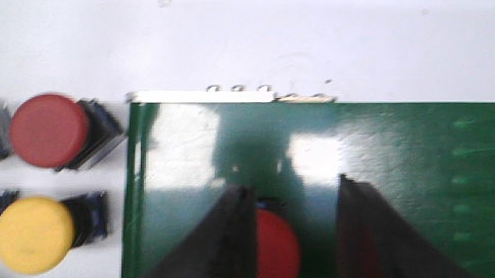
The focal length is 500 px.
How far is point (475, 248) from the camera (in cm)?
26.5
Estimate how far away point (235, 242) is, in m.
0.09
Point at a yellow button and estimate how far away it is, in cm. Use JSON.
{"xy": [34, 229], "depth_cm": 24.4}
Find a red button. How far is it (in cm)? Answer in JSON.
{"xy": [50, 124], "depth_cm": 24.8}
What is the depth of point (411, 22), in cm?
34.2
